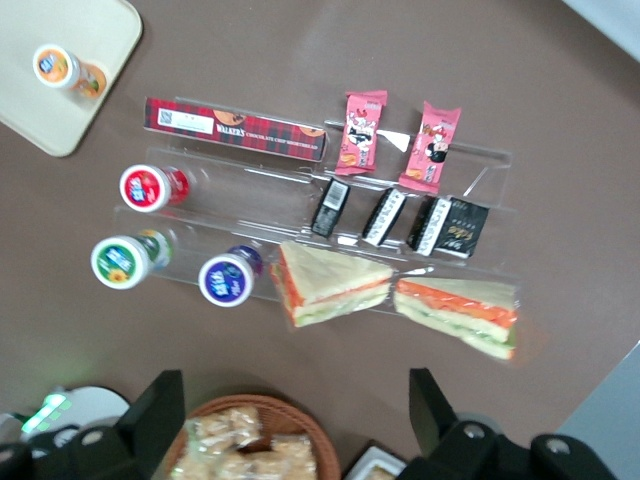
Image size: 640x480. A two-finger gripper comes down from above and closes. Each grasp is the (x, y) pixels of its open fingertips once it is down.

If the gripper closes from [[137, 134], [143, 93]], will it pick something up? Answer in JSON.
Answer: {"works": false, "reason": "misses"}

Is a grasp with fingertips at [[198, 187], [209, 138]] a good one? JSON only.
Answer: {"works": false, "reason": "finger_hits_object"}

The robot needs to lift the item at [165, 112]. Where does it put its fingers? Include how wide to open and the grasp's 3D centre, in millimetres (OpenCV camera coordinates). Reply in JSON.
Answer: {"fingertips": [[235, 155], [243, 109]], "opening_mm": 63, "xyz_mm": [-116, -148, 526]}

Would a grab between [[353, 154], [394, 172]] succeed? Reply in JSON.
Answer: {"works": false, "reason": "finger_hits_object"}

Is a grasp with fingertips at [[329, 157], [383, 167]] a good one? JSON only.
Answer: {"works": false, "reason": "blocked"}

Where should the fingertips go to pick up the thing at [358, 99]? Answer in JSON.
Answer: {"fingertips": [[339, 121], [381, 141]]}

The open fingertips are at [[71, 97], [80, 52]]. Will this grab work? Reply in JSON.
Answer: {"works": true}

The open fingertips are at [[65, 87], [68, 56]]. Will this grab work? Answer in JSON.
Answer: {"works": false, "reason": "too_narrow"}

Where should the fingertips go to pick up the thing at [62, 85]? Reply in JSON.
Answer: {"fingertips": [[61, 97], [76, 47]]}

